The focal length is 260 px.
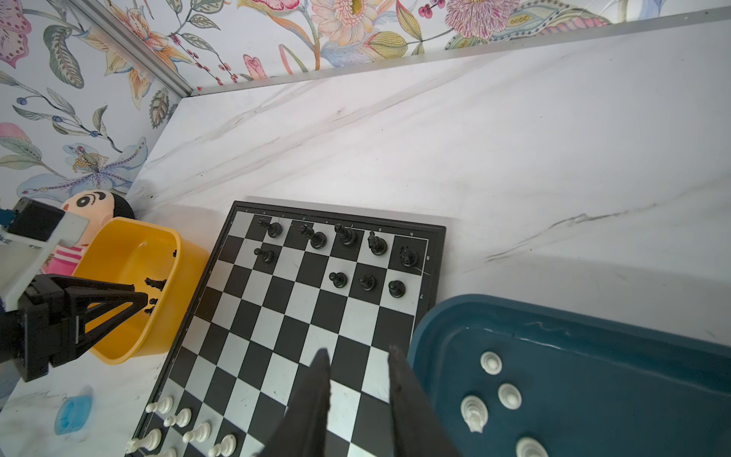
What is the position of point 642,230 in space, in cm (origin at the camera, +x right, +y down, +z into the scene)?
(24.3, 1.1, 21.7)

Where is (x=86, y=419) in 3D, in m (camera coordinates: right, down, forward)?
(-0.392, 0.277, 0.372)

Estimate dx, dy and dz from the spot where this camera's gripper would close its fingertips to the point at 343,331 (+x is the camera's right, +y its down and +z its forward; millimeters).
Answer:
(-11, 58, 164)

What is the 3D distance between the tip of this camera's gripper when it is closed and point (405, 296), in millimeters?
164

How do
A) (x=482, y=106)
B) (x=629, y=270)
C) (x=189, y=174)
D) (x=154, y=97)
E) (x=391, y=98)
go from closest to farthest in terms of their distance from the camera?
(x=629, y=270), (x=482, y=106), (x=391, y=98), (x=189, y=174), (x=154, y=97)

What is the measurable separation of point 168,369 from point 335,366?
23.6cm

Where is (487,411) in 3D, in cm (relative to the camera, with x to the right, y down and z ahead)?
(10.7, 14.7, 20.7)

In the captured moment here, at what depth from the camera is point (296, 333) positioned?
27.7cm

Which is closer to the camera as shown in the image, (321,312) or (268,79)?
(321,312)

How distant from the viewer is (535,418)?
7.69 inches

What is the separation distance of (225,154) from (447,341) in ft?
1.578

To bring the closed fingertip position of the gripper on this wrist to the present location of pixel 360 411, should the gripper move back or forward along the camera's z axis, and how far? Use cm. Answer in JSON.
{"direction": "forward", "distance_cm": 13.2}

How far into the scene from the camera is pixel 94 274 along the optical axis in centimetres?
43.7

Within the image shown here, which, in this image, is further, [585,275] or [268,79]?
[268,79]

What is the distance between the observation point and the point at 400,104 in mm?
375

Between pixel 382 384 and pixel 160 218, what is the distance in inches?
19.83

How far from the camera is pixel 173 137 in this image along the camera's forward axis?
603 millimetres

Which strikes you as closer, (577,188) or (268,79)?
(577,188)

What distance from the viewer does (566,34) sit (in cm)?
32.9

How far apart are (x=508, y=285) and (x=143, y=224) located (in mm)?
490

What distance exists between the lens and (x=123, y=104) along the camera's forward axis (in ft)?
1.997

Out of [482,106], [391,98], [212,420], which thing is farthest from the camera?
[391,98]

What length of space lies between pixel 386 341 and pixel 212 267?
0.266 meters

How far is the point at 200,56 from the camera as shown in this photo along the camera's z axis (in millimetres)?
589

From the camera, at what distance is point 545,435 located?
0.624ft

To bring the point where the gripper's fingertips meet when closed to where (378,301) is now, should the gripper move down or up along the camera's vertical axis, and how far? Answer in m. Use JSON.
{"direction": "down", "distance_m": 0.030}

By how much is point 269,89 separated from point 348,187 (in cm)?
31.5
